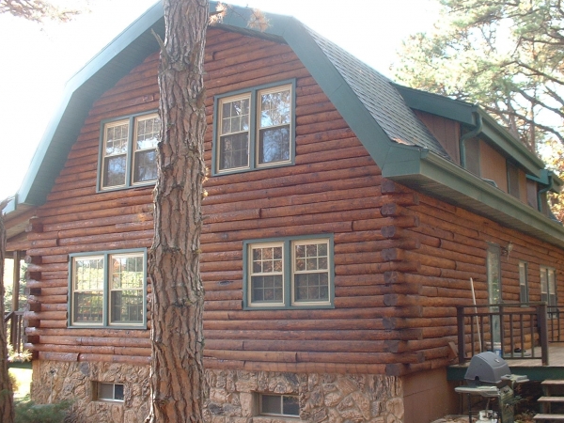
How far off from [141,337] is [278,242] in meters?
3.34

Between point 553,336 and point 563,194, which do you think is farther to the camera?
point 563,194

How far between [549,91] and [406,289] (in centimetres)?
2012

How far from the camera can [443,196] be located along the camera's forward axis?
10.7 meters

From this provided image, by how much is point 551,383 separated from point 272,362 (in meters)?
4.11

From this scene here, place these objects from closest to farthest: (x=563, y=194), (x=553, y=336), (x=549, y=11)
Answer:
1. (x=553, y=336)
2. (x=549, y=11)
3. (x=563, y=194)

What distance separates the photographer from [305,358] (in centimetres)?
997

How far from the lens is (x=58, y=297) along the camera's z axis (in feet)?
43.8

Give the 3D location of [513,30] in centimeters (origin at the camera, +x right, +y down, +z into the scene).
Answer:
(764, -597, 2191)

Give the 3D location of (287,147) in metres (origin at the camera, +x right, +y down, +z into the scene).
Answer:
(0.08, -1.06, 10.87)

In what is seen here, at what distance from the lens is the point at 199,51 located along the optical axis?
798 cm

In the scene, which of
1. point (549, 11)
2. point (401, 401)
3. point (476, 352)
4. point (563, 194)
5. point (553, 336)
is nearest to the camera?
point (401, 401)

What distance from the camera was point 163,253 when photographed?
23.8 feet

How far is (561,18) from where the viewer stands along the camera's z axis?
22.2m

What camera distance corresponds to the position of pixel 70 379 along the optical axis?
42.1 feet

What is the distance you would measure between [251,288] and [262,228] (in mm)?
997

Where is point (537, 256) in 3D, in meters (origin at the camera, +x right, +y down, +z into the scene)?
(6.27, 1.10, 16.29)

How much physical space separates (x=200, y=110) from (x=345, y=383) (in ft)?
14.9

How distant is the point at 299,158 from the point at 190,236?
3559 mm

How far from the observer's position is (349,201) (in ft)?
32.5

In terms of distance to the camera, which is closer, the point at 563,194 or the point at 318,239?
the point at 318,239

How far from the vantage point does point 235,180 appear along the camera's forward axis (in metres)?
11.2
